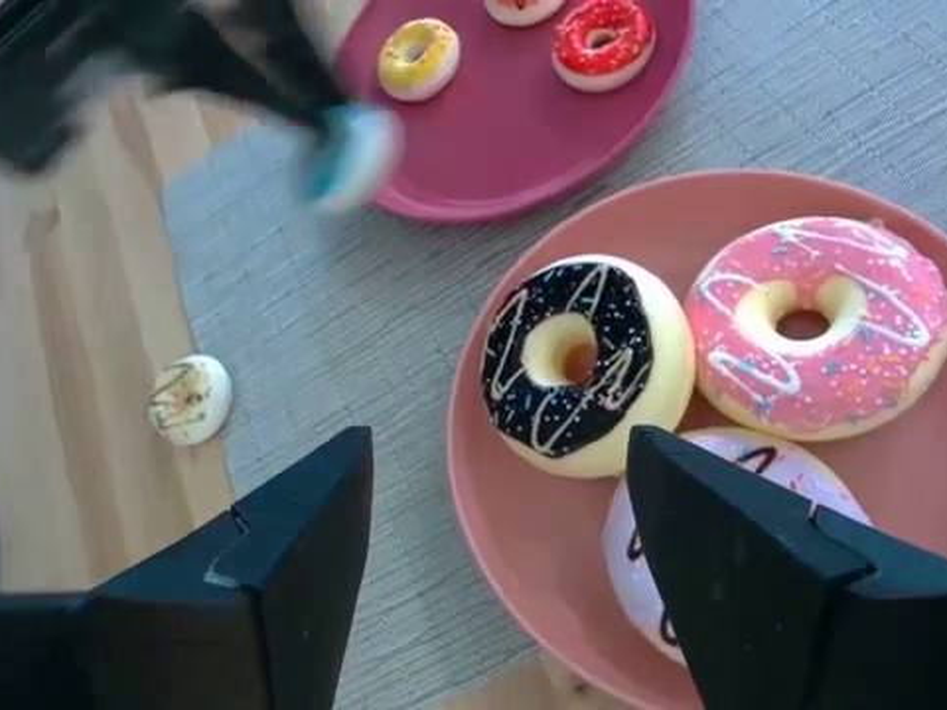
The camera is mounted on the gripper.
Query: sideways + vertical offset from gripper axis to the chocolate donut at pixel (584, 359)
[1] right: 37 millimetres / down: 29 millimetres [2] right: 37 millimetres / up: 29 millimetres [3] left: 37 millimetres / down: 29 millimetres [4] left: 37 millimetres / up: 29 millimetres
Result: 1
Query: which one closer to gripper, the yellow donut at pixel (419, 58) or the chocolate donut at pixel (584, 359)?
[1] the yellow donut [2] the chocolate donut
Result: 2
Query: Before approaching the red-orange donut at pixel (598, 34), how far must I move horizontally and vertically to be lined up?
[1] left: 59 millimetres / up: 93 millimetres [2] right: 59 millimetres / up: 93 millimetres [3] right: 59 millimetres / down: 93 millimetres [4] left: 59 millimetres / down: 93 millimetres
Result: 2
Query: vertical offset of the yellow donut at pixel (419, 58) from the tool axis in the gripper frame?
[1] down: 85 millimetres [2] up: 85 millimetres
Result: 2
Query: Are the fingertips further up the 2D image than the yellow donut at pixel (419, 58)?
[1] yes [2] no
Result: 2
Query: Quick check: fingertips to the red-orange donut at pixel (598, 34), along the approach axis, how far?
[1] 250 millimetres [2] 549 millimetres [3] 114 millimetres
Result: 1
